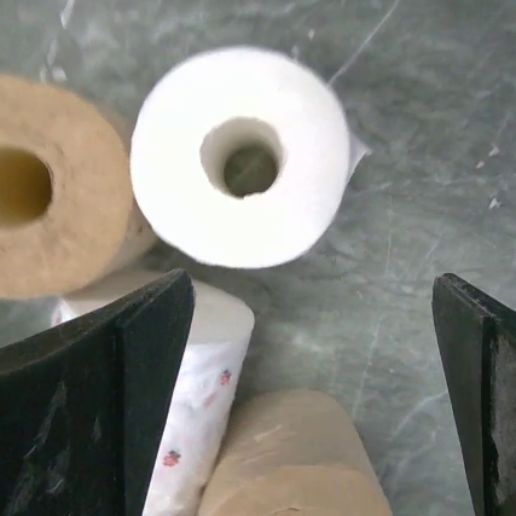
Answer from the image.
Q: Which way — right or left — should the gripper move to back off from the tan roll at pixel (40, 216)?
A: right
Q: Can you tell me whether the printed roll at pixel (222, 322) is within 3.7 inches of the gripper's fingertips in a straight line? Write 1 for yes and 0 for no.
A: 0
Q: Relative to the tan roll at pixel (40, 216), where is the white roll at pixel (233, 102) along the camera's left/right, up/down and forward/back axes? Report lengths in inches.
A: right 4.1 inches, then up 2.2 inches, then back 0.6 inches
